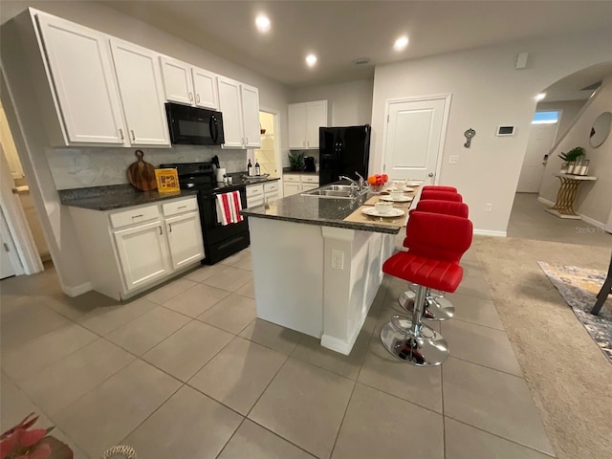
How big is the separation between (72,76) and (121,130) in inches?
18.6

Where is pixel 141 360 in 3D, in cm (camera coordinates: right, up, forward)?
(-111, -88, 163)

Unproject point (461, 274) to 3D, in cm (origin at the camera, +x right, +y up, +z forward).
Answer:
(95, -28, 147)

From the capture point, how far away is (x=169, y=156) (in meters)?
3.01

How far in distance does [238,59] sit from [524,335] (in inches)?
183

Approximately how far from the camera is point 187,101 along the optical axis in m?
2.81

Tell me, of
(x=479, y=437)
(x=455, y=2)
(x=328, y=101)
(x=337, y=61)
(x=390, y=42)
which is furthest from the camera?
(x=328, y=101)

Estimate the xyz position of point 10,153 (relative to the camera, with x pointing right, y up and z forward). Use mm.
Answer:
(-3754, 964, 3068)

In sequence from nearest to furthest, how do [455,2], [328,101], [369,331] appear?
[369,331], [455,2], [328,101]

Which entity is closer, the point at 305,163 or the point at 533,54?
the point at 533,54

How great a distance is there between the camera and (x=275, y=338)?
1.79m

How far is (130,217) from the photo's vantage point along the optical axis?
7.04ft

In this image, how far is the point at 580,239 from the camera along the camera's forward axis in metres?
3.67

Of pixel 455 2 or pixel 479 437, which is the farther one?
pixel 455 2

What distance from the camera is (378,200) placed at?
2.01m

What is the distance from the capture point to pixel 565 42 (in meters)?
3.05

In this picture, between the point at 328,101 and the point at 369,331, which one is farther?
the point at 328,101

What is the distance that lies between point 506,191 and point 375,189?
103 inches

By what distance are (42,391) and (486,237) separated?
508cm

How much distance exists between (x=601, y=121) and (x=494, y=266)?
4.35 m

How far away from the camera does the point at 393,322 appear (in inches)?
75.3

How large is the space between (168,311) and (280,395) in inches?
52.5

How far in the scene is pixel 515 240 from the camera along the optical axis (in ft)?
12.0
